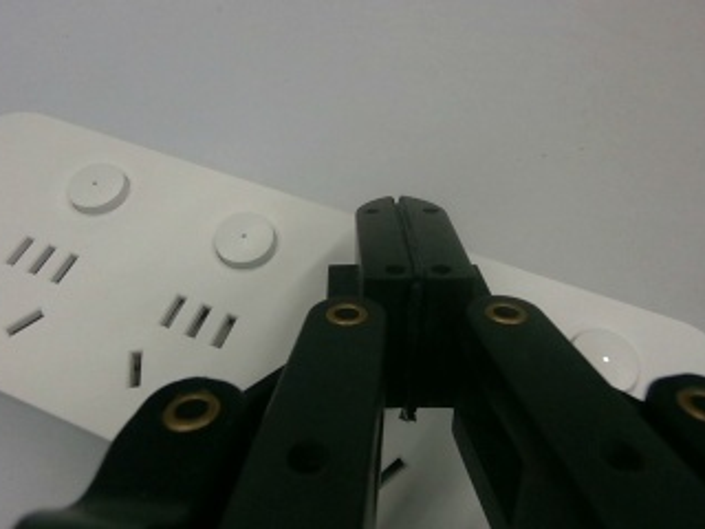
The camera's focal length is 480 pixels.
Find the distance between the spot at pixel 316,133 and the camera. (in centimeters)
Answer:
approximately 17.2 centimeters
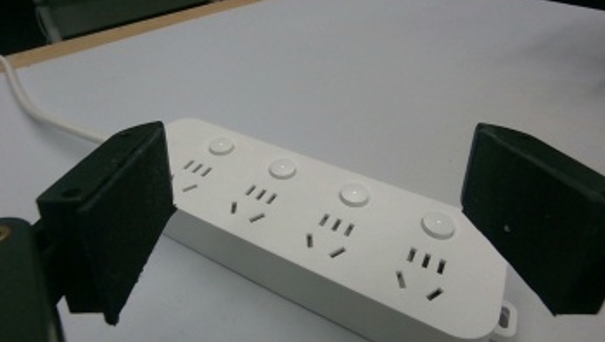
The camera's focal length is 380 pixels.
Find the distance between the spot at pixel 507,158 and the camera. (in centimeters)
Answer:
approximately 8.8 centimeters
